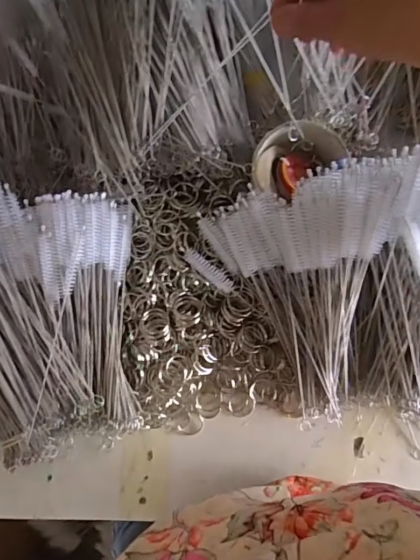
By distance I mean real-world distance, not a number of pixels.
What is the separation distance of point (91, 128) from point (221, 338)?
221 mm

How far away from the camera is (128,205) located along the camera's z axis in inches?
14.62

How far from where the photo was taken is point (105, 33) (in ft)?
1.11

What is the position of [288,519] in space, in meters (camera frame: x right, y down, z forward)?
(0.049, 0.150, 0.254)

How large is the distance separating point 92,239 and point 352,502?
0.27 meters

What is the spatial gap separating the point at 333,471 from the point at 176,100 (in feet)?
1.19

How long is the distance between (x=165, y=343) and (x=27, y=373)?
4.84 inches

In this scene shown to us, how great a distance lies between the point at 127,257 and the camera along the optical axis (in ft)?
1.21

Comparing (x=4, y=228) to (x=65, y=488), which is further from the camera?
(x=65, y=488)

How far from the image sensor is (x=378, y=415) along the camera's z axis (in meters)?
0.39

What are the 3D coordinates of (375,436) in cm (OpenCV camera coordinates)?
(15.4, 14.7, 38.4)

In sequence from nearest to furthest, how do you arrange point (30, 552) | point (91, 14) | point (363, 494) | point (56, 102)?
point (363, 494)
point (91, 14)
point (56, 102)
point (30, 552)

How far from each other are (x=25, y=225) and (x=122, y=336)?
0.409 feet

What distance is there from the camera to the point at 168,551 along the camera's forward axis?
0.25 m

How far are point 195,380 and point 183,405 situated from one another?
0.112ft

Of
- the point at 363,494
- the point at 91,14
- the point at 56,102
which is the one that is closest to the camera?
the point at 363,494

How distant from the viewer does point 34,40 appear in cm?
37.0

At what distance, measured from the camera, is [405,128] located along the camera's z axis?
1.293 ft

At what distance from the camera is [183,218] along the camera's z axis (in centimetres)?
37.4

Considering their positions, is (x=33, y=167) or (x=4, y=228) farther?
(x=33, y=167)

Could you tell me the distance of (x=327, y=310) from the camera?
1.108 feet

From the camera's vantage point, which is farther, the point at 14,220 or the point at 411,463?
the point at 411,463

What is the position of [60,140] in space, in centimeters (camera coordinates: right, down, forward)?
(-14.1, -13.1, 39.1)
